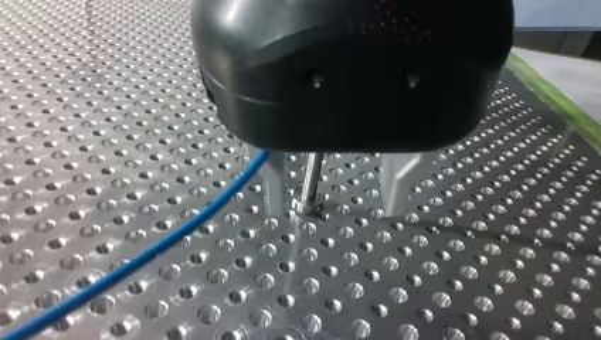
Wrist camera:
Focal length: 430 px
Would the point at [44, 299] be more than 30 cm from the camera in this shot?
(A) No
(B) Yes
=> A
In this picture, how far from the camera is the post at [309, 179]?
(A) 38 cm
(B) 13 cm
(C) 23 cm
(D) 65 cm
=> C
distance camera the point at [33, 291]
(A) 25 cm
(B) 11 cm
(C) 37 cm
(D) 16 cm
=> D
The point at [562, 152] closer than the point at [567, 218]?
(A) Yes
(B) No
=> B
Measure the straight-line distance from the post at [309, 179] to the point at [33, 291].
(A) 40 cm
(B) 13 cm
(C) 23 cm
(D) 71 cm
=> B
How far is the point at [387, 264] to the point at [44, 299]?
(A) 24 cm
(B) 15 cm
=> B
